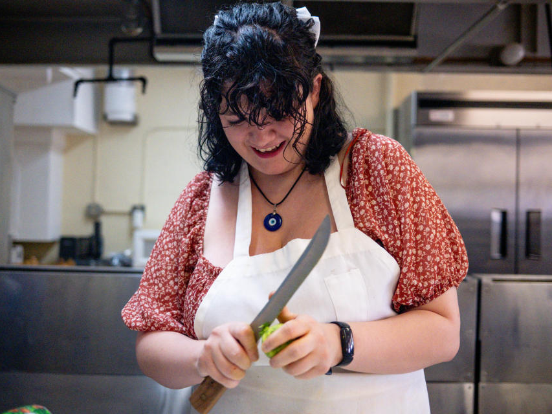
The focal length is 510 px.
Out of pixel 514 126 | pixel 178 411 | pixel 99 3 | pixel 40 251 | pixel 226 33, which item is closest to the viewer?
pixel 226 33

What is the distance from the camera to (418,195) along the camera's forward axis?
83cm

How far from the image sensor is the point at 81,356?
1488 mm

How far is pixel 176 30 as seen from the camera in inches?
90.5

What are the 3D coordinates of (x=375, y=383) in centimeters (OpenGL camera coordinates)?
(17, -29, -86)

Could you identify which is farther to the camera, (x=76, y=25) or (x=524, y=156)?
(x=524, y=156)

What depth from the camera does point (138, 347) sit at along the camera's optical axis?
2.88 ft

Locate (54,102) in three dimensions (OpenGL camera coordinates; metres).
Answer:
(-1.70, 0.80, -3.93)

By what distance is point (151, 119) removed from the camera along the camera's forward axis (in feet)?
14.9

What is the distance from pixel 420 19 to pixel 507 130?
1210mm

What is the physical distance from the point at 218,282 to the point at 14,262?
377cm

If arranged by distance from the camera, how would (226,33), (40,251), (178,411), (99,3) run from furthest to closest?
(40,251), (99,3), (178,411), (226,33)

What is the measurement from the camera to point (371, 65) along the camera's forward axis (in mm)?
2570

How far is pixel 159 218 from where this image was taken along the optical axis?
4.56m

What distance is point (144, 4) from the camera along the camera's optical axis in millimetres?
2334

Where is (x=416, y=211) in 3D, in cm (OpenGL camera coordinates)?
(22, -1, -82)

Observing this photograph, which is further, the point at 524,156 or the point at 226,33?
the point at 524,156

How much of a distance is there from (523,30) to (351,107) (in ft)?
4.35

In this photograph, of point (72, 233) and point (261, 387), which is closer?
point (261, 387)

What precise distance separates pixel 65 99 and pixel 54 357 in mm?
2921

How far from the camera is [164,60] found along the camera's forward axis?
8.20 ft

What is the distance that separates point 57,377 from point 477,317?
48.1 inches

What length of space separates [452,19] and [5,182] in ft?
7.86
